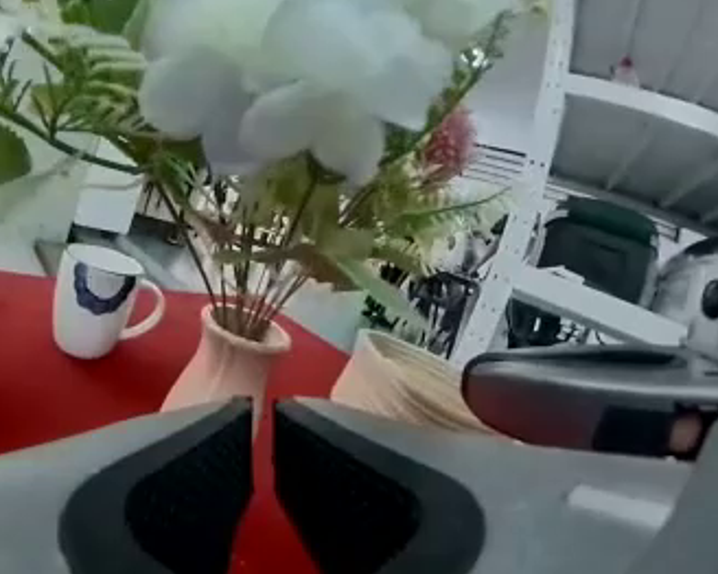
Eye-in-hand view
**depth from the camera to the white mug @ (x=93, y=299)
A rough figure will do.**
22 centimetres

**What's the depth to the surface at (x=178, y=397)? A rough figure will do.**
15 centimetres

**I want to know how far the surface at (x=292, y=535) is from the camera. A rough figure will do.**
20 centimetres

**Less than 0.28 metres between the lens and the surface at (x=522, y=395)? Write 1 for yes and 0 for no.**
1

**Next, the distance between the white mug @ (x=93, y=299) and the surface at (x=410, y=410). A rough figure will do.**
29 centimetres

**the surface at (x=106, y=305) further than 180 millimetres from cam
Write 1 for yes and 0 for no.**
1

